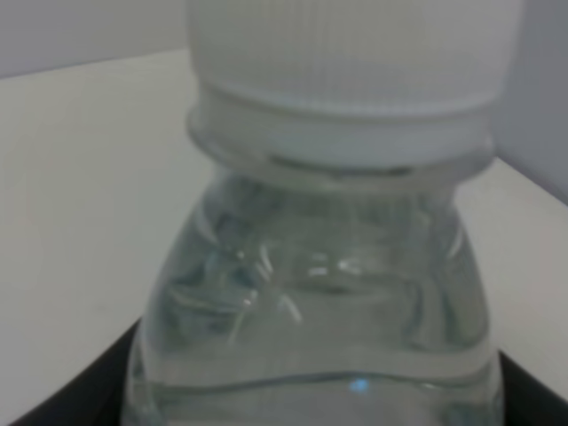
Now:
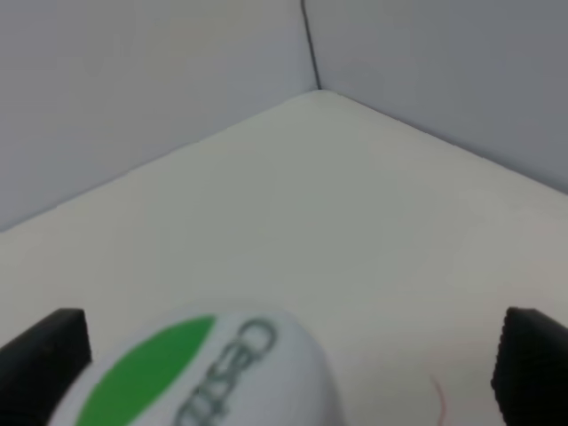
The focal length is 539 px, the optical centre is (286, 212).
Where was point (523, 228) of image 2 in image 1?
[493, 213]
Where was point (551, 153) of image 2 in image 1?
[537, 147]
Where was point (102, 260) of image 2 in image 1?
[49, 145]
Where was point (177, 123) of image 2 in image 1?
[159, 26]
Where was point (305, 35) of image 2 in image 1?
out of view
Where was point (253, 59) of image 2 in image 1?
out of view
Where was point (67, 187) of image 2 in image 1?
[22, 61]
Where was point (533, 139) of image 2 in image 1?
[523, 130]
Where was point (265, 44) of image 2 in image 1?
out of view
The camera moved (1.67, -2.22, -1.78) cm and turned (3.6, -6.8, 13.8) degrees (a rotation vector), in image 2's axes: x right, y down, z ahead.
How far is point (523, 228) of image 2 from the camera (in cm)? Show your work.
In image 1: (493, 213)
Lens distortion: small
With the camera's turn undone = (493, 213) rotated by (-3.6, 6.8, -13.8) degrees = (567, 188)
Parallax in x = 567 - 523 = 44 px
Pixels from centre = 567 - 286 = 281 px
Depth = (focal length × move right - pixels from centre × move ahead) / parallax = (539 × 1.67 - 281 × (-1.78)) / 44 = (900.13 - (-500.18)) / 44 = 1400.31 / 44 = 31.8 cm
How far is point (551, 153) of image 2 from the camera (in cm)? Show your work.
In image 1: (537, 147)
Lens distortion: small
With the camera's turn undone = (537, 147) rotated by (-3.6, 6.8, -13.8) degrees = (596, 109)
Parallax in x = 596 - 551 = 45 px
Pixels from centre = 596 - 286 = 310 px
Depth = (focal length × move right - pixels from centre × move ahead) / parallax = (539 × 1.67 - 310 × (-1.78)) / 45 = (900.13 - (-551.8)) / 45 = 1451.93 / 45 = 32.3 cm
